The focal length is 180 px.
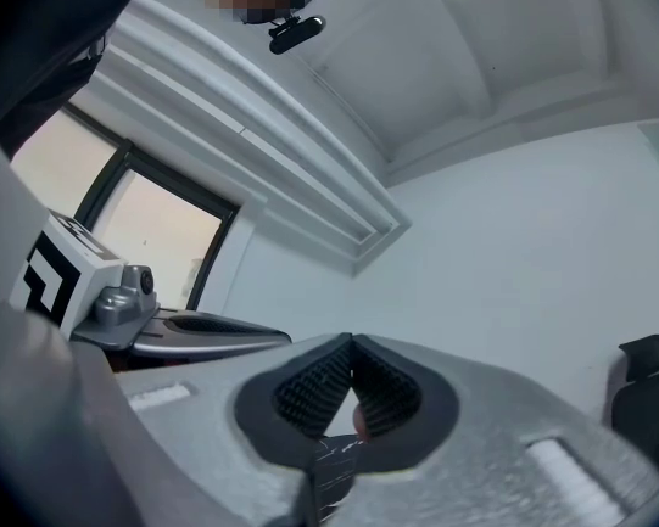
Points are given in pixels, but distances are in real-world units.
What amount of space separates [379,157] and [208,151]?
1.960 meters

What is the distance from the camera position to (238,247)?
1048 mm

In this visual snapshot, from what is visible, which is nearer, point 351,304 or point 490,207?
point 490,207

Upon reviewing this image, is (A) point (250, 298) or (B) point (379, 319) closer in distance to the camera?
(A) point (250, 298)

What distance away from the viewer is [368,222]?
1.547 metres

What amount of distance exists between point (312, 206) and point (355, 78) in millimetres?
1591

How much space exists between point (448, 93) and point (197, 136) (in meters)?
2.437

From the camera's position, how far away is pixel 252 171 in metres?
1.106

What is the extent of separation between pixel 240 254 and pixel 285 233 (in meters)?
0.379

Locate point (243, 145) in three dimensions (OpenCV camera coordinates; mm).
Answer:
(-574, -742, 996)

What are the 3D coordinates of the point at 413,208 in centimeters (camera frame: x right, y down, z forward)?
(73.8, -47.8, 146.5)

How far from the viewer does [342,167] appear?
101.7cm

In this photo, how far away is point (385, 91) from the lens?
1.492 metres

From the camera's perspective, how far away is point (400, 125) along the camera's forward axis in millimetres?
1823

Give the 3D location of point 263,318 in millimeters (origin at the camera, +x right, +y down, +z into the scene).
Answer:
(-417, 349, 1135)

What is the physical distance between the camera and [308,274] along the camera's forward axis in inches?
55.54

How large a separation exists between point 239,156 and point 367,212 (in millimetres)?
1030

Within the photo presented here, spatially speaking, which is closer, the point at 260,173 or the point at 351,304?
the point at 260,173

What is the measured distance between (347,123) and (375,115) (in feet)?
1.293

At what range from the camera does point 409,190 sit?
1.578 metres

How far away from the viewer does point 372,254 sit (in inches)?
63.65
